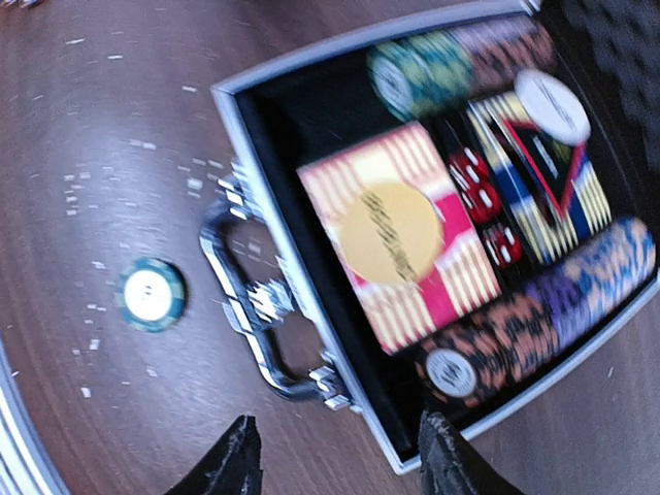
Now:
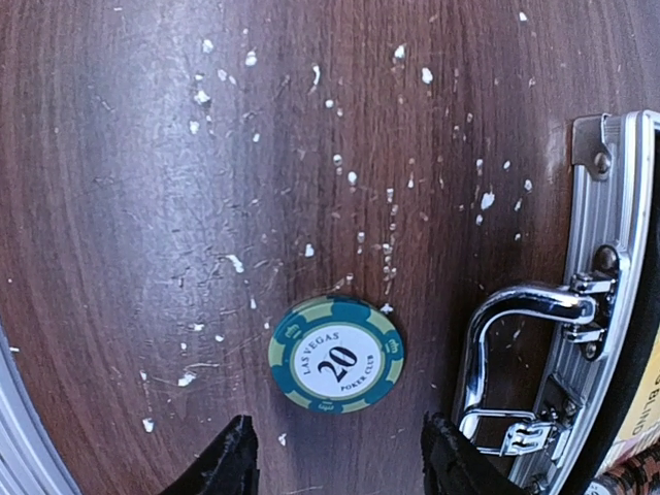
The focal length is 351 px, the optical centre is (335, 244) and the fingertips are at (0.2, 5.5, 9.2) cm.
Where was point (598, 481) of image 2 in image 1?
[450, 348]
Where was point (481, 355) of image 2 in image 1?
[223, 251]
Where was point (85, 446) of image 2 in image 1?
[58, 431]
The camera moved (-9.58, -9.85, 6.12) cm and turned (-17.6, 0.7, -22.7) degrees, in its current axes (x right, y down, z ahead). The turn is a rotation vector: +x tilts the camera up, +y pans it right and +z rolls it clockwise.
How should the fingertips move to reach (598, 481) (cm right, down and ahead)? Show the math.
In image 1: (450, 348)
Lens distortion: too large to triangulate
Depth ≈ 10.8 cm
Right of the camera ≈ 12.7 cm
Down from the camera ≈ 11.4 cm
From the fingertips = (right, down, depth) - fingertips = (12.7, 11.4, 10.8) - (0.2, 5.5, 9.2) = (12.5, 5.9, 1.6) cm
Would the fingertips close on that exact spot? no
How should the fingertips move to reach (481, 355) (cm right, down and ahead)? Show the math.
In image 1: (223, 251)
Lens distortion: too large to triangulate
Depth ≈ 9.8 cm
Right of the camera ≈ 4.5 cm
Down from the camera ≈ 3.4 cm
From the fingertips = (right, down, depth) - fingertips = (4.5, 3.4, 9.8) - (0.2, 5.5, 9.2) = (4.3, -2.1, 0.6) cm
Would the fingertips close on that exact spot? maybe
